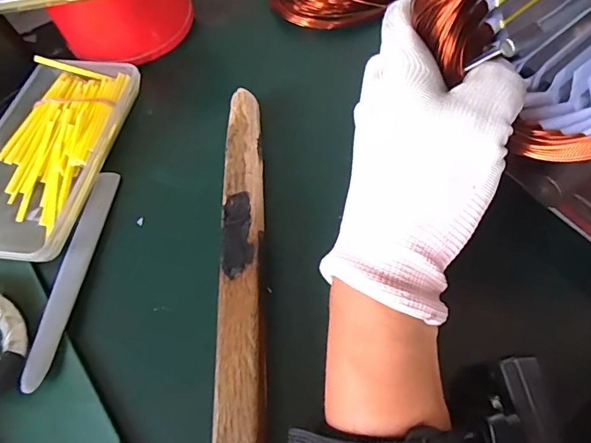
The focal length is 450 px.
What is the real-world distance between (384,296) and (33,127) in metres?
0.275

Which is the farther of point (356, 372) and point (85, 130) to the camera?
point (85, 130)

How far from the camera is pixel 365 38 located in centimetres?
35.5

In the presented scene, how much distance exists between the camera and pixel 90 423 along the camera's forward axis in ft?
0.818

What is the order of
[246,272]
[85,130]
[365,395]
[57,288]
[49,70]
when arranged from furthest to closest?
[49,70]
[85,130]
[57,288]
[246,272]
[365,395]

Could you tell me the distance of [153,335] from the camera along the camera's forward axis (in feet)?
0.891

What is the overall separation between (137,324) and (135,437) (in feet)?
0.190

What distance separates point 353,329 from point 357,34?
0.881 feet

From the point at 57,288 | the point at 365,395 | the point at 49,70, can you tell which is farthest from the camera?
the point at 49,70

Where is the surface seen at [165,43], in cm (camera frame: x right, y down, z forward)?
(-10.1, -14.1, 35.3)

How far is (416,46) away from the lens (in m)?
0.193

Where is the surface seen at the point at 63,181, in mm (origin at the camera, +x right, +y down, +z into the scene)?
(-147, -27, 303)

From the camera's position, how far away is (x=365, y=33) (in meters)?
0.356

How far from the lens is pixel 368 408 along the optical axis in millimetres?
166

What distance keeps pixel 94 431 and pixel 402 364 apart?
0.546 ft

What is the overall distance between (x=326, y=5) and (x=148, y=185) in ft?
0.648

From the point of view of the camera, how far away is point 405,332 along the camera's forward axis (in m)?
0.173

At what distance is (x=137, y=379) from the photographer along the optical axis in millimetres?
257

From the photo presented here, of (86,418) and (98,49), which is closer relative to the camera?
(86,418)

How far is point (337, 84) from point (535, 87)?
165 mm

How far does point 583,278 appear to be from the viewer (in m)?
0.266

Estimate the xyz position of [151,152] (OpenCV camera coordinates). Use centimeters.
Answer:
(-10.0, -5.0, 32.5)

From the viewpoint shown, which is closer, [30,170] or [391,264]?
[391,264]
